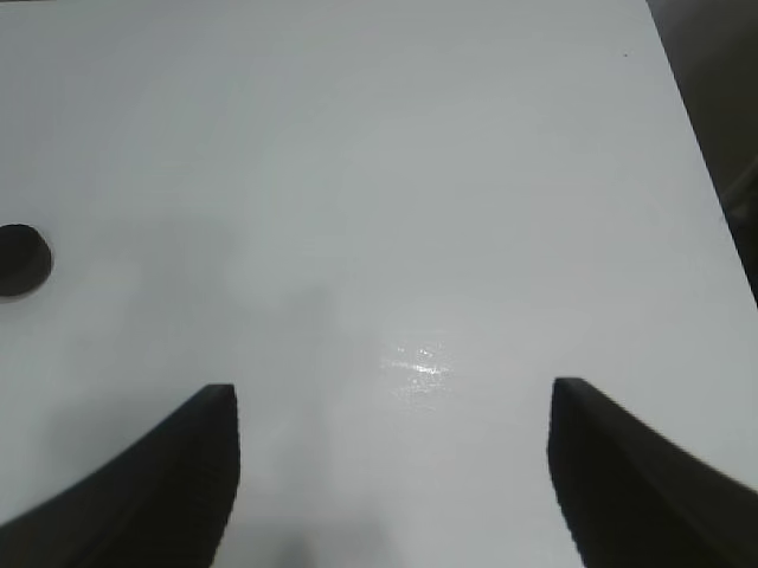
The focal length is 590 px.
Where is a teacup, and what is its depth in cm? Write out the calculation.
Location: (18, 259)
Edges: (26, 225), (26, 294)
Span in the image = 294 - 225 = 69 px
Real span ≈ 4.5 cm
Depth = focal length × real span / span in the image = 590 × 4.5 / 69 = 38.5 cm
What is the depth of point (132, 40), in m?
0.542
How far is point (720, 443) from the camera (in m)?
0.356
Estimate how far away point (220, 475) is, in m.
0.108
